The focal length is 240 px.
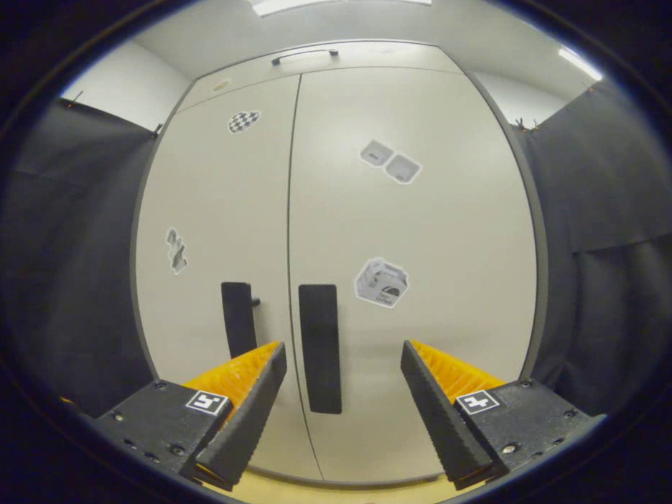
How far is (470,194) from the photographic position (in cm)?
19.1

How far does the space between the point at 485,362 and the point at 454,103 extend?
0.34 metres

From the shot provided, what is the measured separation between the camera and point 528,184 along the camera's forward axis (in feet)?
0.58

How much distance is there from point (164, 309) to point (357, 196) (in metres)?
0.29

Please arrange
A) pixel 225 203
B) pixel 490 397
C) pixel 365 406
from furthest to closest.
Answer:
pixel 225 203 > pixel 365 406 > pixel 490 397

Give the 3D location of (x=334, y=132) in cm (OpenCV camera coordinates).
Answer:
(-0.3, -14.9, 22.2)

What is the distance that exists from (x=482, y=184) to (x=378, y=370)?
233mm

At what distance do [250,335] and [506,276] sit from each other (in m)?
0.25

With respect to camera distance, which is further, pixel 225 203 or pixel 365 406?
pixel 225 203

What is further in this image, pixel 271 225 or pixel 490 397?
pixel 271 225

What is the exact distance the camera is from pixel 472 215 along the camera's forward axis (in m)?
0.19

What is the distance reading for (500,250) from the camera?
0.18m

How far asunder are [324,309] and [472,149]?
23.6 centimetres

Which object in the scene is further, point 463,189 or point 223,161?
point 223,161

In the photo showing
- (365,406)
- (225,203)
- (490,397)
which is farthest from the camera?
(225,203)

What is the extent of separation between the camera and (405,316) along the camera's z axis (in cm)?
19.2

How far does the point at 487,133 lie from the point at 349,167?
0.18 metres

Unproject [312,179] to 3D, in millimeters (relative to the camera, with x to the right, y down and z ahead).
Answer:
(-23, -82, 219)

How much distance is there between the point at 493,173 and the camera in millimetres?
188

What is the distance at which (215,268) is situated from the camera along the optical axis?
0.741ft

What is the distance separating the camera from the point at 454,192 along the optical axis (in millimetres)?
195

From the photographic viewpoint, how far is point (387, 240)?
20.1 cm

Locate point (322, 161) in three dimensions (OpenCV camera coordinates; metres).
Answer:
(-0.014, -0.105, 0.219)
